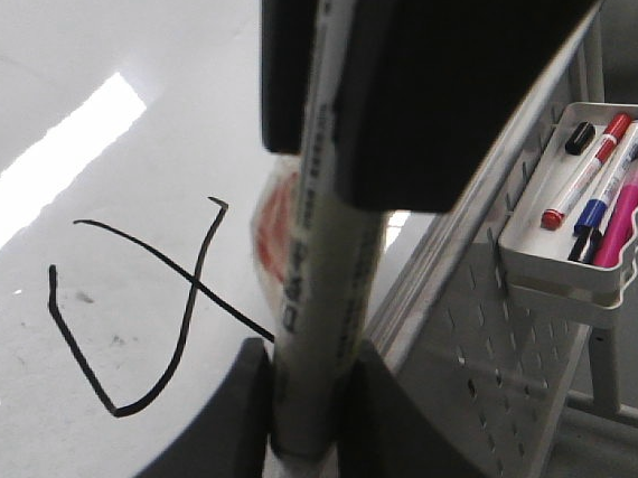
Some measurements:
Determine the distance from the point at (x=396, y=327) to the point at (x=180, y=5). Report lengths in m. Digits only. 0.184
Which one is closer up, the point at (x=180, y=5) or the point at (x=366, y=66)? point at (x=366, y=66)
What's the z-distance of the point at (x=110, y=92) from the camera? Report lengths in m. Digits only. 0.235
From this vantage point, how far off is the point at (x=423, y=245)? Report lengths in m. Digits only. 0.254
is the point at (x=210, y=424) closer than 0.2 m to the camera Yes.
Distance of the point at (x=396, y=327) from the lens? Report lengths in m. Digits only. 0.229
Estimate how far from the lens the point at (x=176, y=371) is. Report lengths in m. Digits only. 0.199
